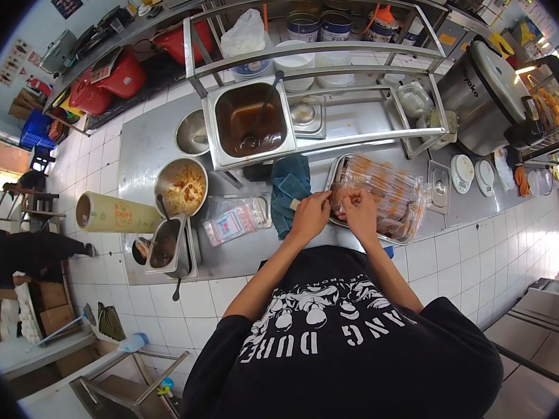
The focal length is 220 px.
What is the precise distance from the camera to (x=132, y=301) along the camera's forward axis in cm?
148.2

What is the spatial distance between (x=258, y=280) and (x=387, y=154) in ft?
1.992

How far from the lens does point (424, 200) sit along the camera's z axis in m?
0.517

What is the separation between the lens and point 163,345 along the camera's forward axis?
55.84 inches

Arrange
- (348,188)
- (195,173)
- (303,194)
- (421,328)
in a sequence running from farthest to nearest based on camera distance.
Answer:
(195,173) > (303,194) > (348,188) > (421,328)

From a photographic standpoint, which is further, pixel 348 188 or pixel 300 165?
pixel 300 165

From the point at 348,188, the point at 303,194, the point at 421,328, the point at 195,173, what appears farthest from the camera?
the point at 195,173

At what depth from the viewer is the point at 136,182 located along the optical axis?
27.28 inches

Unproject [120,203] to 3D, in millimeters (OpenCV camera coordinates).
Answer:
(-429, -18, 461)

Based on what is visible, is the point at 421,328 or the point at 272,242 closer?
the point at 421,328

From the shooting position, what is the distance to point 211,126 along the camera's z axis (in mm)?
411

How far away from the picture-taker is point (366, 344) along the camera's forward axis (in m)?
0.195

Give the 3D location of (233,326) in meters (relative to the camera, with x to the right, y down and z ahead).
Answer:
(-0.086, 0.215, 0.345)

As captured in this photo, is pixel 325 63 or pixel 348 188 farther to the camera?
pixel 325 63

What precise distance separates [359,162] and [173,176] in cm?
58.2

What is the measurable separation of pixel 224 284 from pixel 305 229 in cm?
127.6

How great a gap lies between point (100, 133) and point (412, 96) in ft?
9.831

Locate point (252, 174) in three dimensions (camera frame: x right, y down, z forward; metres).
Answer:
(-0.077, -0.102, 0.609)

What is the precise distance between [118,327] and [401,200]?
2.553m

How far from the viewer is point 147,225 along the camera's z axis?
593 mm

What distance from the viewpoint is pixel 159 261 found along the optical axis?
20.90 inches

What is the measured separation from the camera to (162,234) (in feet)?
1.818

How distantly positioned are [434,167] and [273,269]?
660 mm
